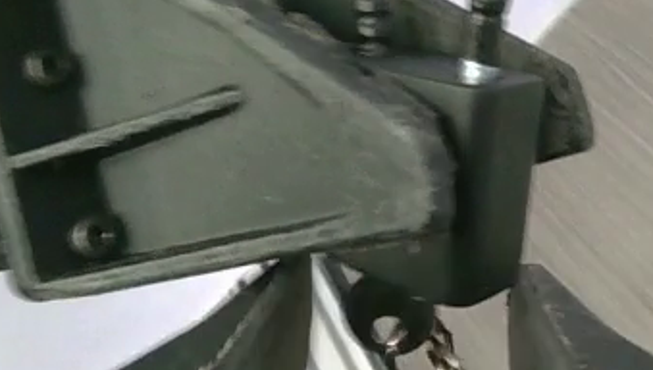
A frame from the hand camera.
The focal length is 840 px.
distance from camera to the surface at (603, 18) - 611 millimeters
deeper object, the surface at (598, 278) vs the surface at (201, 172) - The surface at (598, 278)
viewer distance to the surface at (528, 33) - 735 millimeters
the surface at (49, 135) distance from lens - 144 millimeters
the surface at (14, 70) camera depth - 143 millimeters
